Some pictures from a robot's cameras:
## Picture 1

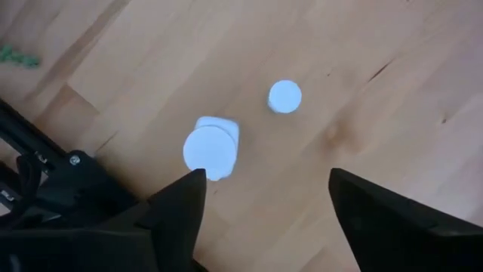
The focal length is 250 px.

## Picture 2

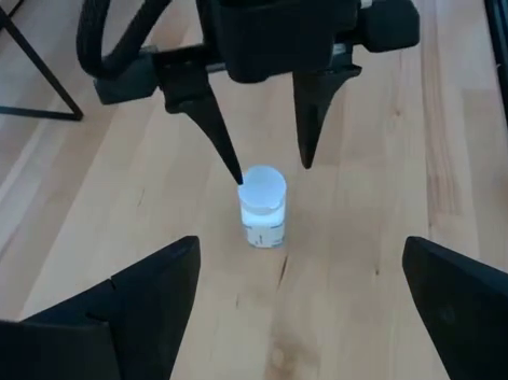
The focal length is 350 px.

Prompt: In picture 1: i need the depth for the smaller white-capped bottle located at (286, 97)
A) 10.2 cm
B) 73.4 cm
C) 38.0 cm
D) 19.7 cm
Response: D

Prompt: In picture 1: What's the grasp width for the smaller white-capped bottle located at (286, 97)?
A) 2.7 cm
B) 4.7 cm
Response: A

